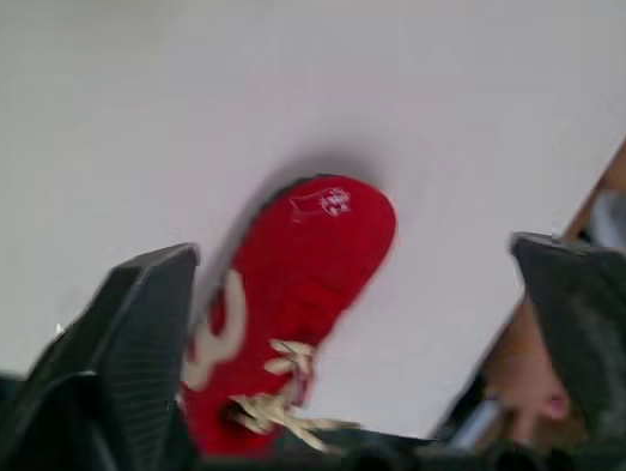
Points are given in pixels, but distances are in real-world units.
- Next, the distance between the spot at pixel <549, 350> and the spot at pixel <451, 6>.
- approximately 7.6 inches
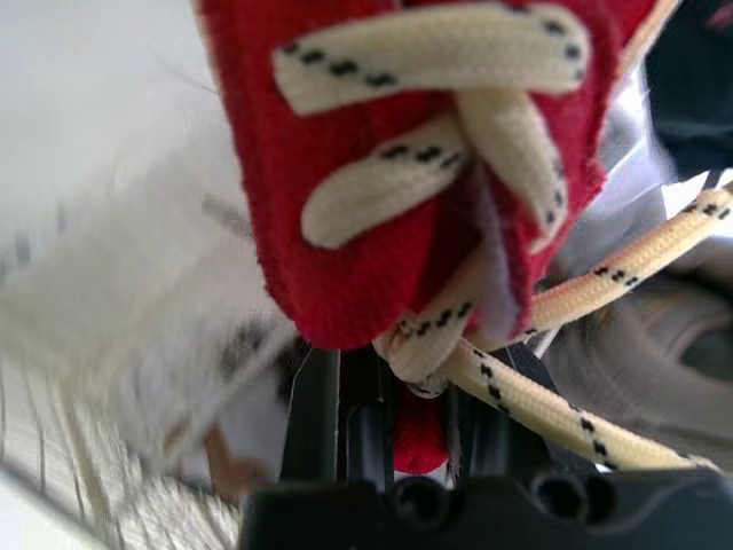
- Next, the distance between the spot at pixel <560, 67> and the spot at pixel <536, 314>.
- approximately 1.2 inches
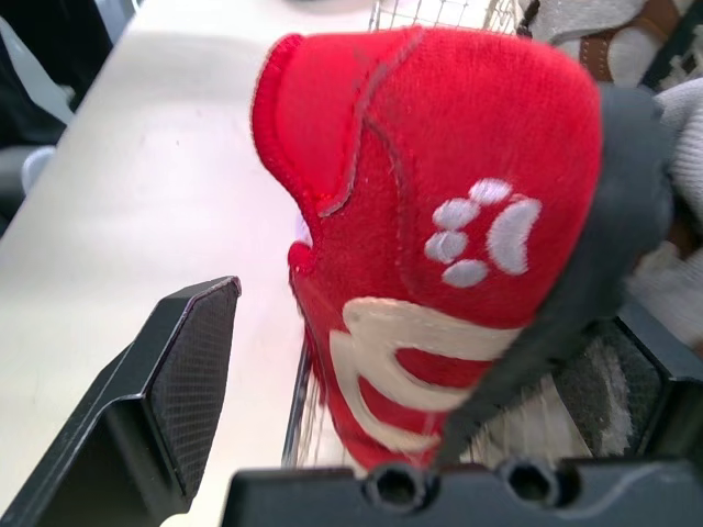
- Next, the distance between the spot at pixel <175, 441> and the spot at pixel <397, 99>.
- approximately 2.5 inches
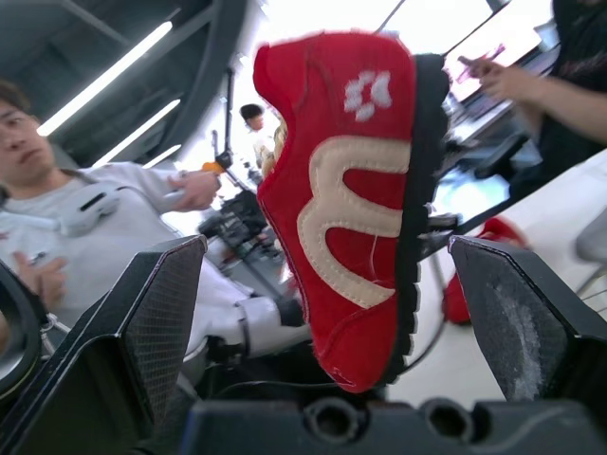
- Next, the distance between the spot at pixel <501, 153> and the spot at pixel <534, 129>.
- approximately 3.7 inches
